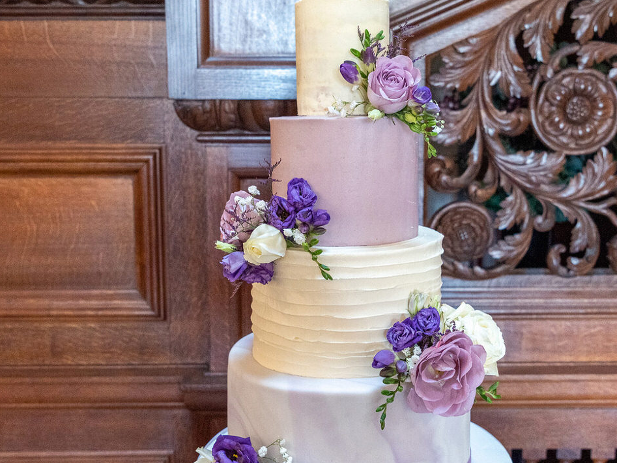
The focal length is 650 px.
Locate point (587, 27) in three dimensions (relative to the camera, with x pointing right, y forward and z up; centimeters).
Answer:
(56, 124, 41)

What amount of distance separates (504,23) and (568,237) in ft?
1.68

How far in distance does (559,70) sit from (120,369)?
1128mm

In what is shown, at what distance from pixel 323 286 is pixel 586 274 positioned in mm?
737

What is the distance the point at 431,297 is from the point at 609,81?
69 cm

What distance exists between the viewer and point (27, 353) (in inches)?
57.4

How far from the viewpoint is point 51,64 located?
1.40 metres

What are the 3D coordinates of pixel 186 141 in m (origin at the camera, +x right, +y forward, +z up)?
(-0.26, 1.38, 0.19)

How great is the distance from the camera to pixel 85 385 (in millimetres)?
1439

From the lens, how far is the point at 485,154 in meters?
1.33

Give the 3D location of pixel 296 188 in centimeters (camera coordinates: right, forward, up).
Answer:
(-1, 83, 6)

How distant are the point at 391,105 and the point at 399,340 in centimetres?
29

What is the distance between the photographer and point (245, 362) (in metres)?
0.93

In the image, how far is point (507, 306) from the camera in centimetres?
131

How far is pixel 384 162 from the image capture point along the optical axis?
859 mm

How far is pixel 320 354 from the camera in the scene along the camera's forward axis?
86 cm

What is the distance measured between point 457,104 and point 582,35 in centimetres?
28

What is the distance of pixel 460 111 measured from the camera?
1277 millimetres
